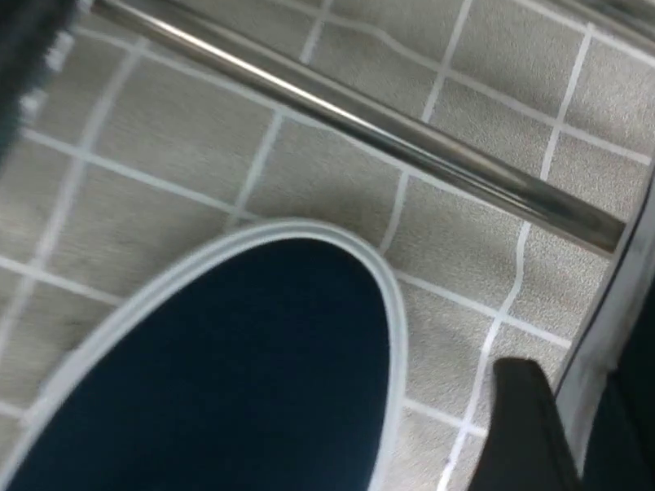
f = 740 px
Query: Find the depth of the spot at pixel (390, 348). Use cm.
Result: approximately 23.2 centimeters
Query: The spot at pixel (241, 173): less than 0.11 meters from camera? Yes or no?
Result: no
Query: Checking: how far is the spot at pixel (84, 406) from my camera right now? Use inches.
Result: approximately 8.5 inches
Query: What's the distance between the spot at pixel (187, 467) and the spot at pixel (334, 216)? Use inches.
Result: approximately 3.4 inches
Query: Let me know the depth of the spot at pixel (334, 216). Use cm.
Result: approximately 23.8 centimeters
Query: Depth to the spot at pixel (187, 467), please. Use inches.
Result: approximately 8.5 inches
